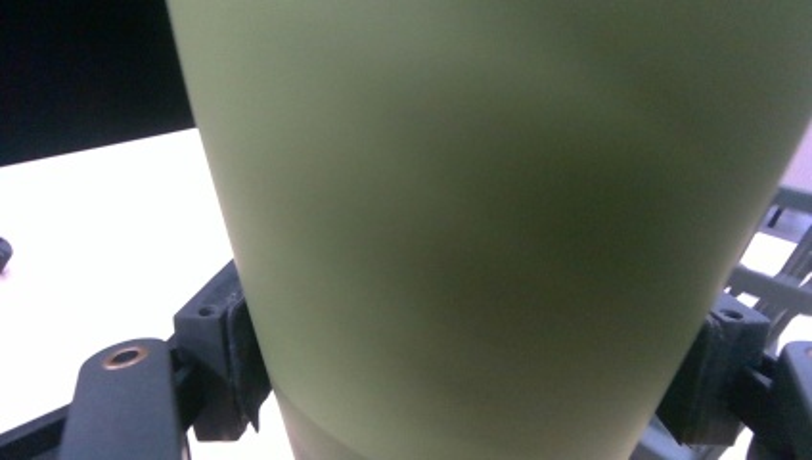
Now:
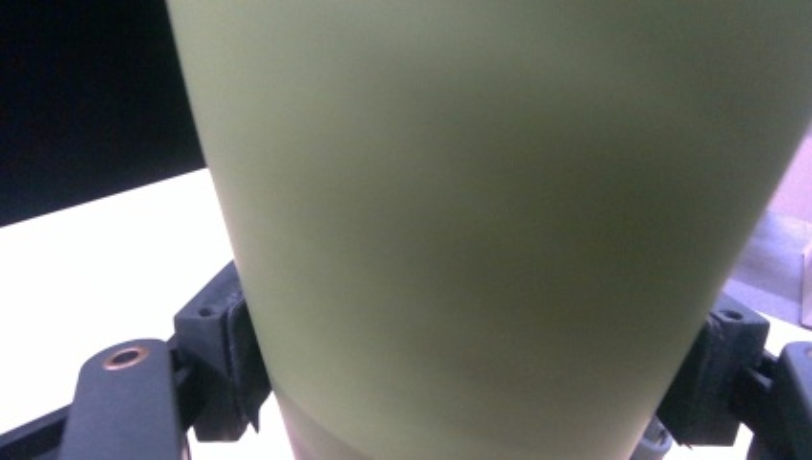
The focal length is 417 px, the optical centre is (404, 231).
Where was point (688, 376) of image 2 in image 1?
on the gripper
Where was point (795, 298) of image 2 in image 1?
out of view
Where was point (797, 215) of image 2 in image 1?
out of view
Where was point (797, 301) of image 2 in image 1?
out of view
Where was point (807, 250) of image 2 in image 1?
out of view
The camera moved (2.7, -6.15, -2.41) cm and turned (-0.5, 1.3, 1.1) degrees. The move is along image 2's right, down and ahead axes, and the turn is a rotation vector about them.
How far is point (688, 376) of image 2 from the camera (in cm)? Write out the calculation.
In image 1: it moves with the camera, so can't triangulate
Depth by eye ≈ 7.1 cm
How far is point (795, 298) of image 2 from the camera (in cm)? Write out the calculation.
In image 1: out of view, so can't triangulate
Depth by eye ≈ 147.4 cm
